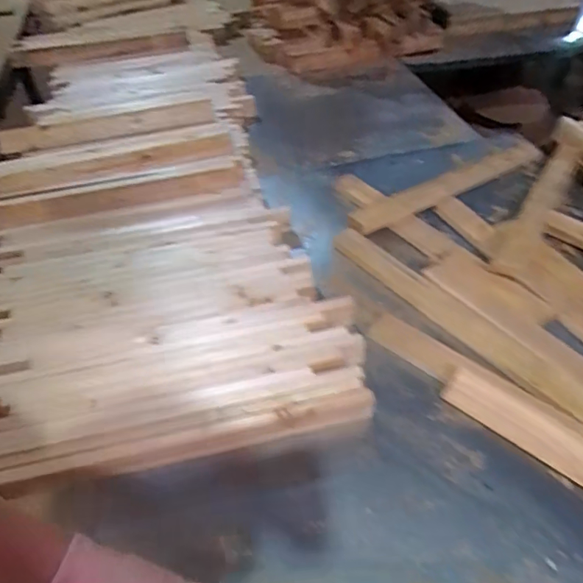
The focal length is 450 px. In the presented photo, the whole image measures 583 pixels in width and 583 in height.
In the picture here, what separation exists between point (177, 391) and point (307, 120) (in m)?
0.902

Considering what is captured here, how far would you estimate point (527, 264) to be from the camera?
76.9 cm

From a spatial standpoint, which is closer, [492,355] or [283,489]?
[283,489]

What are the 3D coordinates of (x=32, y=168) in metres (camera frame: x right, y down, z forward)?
(-0.553, -0.262, 0.963)

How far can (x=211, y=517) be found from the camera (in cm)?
53.4

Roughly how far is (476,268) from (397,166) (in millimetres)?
404

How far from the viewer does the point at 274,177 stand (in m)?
1.069

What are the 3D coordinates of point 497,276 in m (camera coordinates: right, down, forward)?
(0.342, -0.024, 0.774)

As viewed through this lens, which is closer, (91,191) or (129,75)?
(91,191)

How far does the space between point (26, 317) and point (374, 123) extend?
96.4 centimetres

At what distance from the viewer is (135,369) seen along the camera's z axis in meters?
0.639

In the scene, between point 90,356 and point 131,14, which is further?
point 131,14

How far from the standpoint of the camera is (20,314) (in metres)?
0.723

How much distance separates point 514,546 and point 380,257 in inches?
19.70

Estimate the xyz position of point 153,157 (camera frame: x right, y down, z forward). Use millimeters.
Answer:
(-306, -295, 1010)

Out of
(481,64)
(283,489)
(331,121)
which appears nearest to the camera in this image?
(283,489)

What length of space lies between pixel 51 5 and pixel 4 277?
190.7 centimetres

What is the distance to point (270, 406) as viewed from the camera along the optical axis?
0.590 meters

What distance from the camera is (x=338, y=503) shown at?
54.6cm

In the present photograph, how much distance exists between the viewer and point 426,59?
5.060 ft

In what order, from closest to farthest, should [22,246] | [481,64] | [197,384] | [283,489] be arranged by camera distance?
[283,489], [197,384], [22,246], [481,64]

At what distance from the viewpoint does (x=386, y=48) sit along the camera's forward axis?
147.7cm

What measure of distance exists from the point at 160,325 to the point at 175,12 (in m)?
1.672
